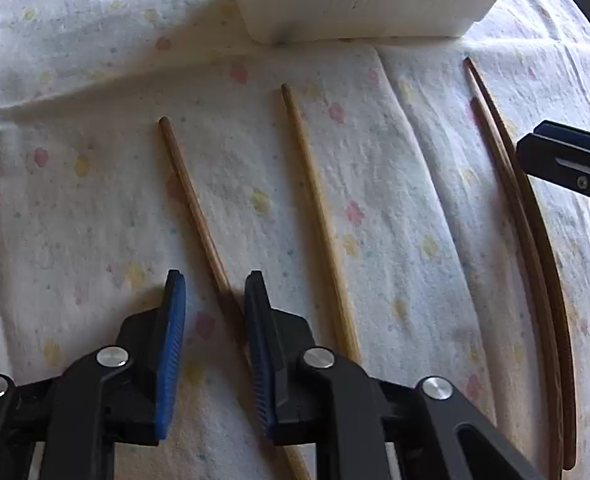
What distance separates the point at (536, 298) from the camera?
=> About 0.161 m
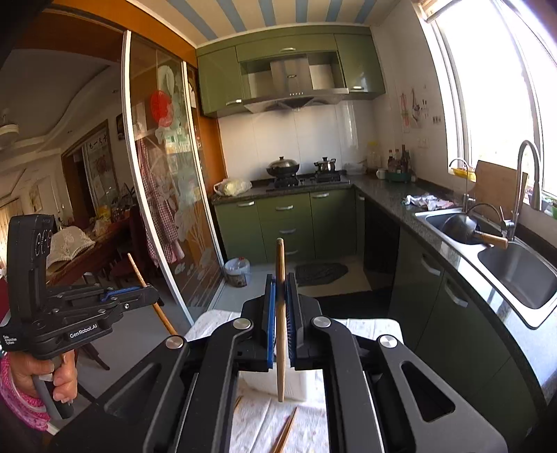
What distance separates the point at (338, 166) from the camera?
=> About 2.253 m
